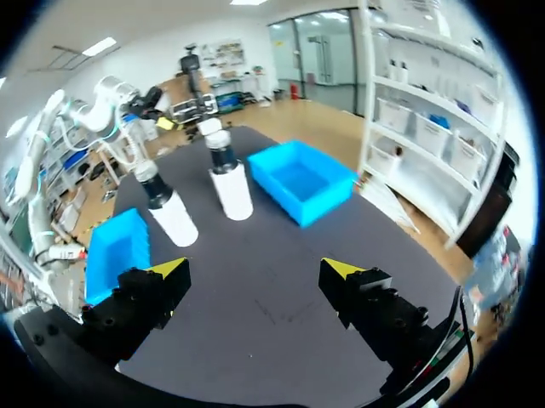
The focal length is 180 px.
[request] Taking depth into account, what's the distance between point (268, 85) and point (221, 78)?
[reply] 138.8cm
[request] Relative to point (164, 243), how far back does point (268, 85) sit?
[reply] 401.3cm
[request] Point (264, 212) or point (221, 78): which one is farther away from the camera?
[reply] point (221, 78)
[request] Order point (263, 251) and point (171, 270) by distance to the camera: which is closest?
[reply] point (171, 270)
